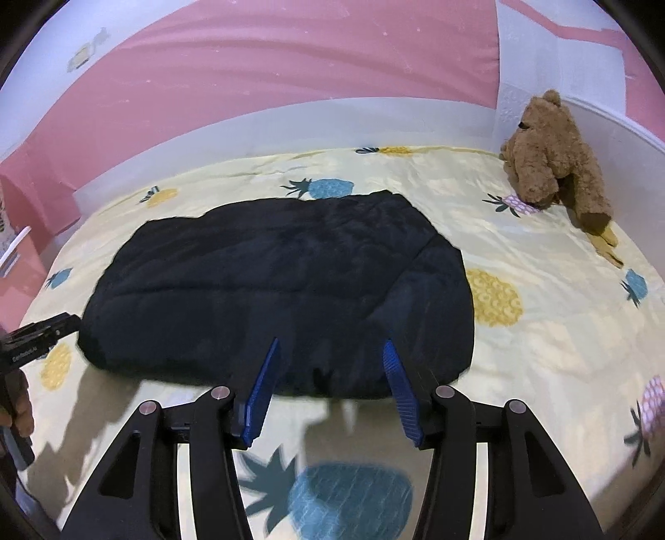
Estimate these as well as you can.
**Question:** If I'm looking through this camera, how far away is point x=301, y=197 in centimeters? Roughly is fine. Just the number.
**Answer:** 55

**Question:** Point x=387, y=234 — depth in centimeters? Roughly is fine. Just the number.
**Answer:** 26

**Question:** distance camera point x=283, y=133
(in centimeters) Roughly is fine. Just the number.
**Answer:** 67

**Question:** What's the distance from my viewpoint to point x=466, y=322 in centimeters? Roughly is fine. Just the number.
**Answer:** 19

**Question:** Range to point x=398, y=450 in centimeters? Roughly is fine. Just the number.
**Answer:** 18

